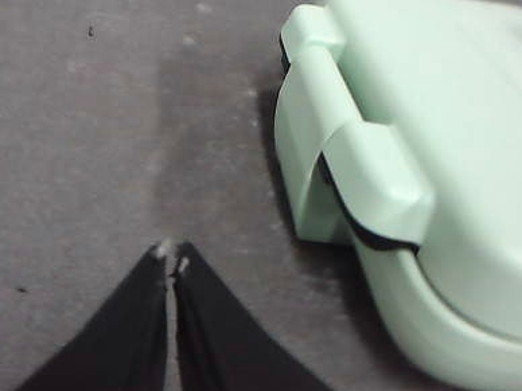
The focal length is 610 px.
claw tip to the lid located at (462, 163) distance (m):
0.15
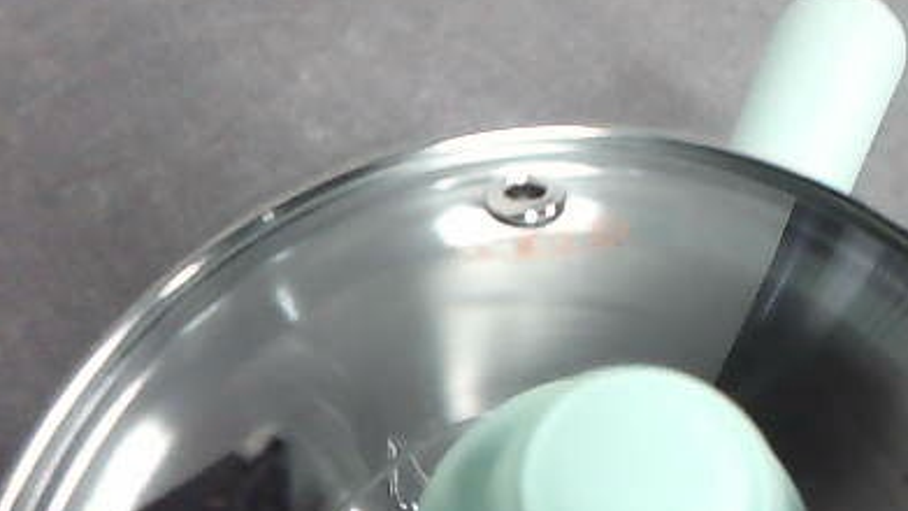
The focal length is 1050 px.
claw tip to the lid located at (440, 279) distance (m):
0.06
